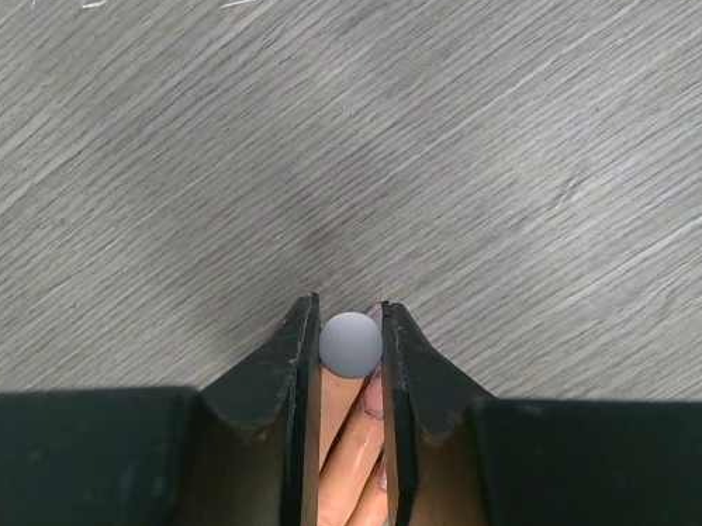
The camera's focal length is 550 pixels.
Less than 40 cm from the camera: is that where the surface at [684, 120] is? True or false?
True.

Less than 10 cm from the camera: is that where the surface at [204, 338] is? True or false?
False.

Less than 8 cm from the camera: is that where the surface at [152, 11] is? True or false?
False.

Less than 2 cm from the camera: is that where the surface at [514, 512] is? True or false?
False.

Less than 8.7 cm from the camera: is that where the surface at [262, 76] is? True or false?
False.

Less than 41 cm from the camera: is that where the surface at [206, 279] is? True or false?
True.

